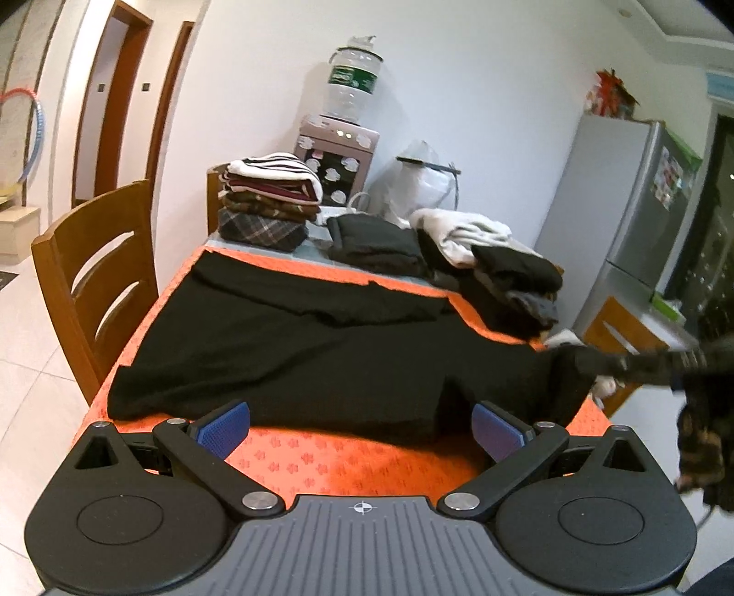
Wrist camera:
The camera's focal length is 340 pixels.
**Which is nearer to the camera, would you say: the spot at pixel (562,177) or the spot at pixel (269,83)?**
The spot at pixel (269,83).

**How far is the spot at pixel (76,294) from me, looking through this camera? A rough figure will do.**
~0.4m.

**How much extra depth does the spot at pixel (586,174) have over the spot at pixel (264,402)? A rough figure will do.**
~1.0m.

